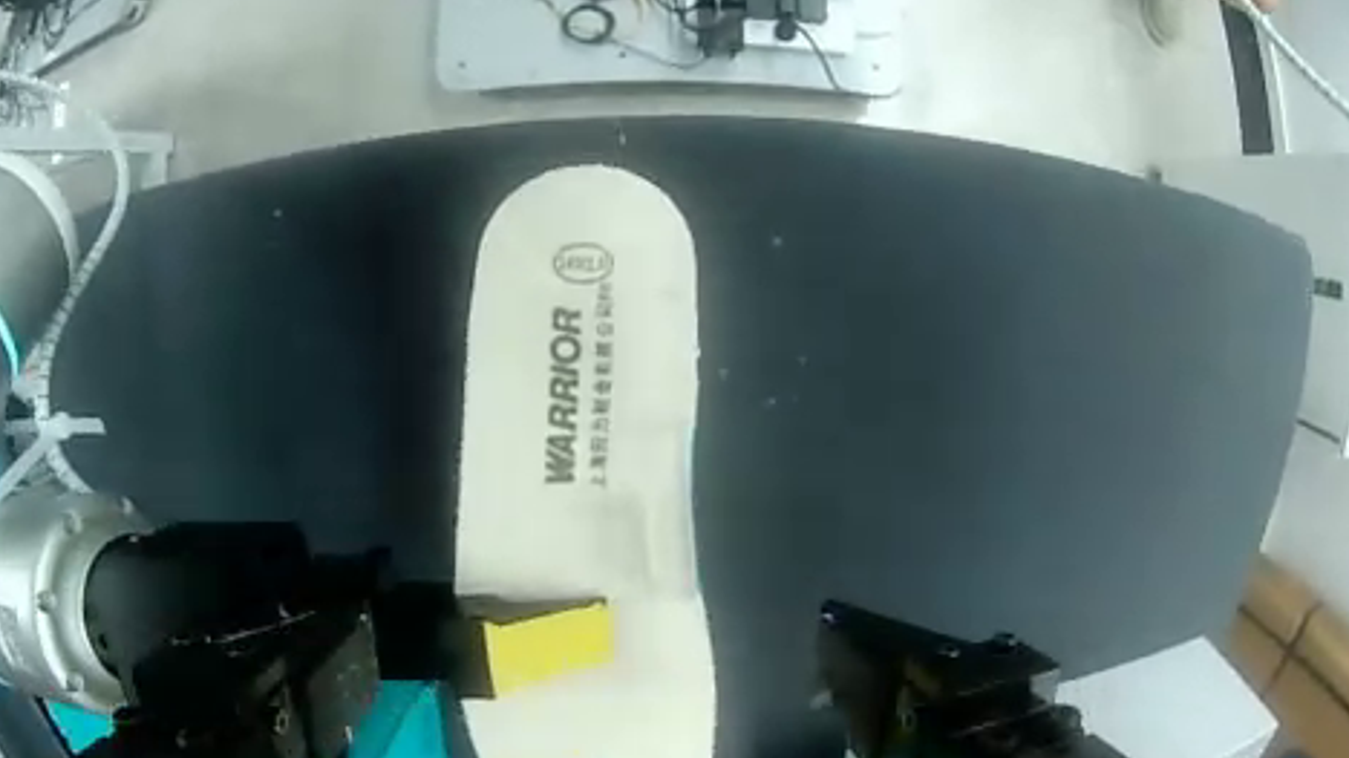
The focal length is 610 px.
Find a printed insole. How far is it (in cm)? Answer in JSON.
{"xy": [598, 756], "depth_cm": 18.1}
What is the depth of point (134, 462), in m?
0.435
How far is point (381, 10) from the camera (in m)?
0.966
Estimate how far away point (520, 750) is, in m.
0.182
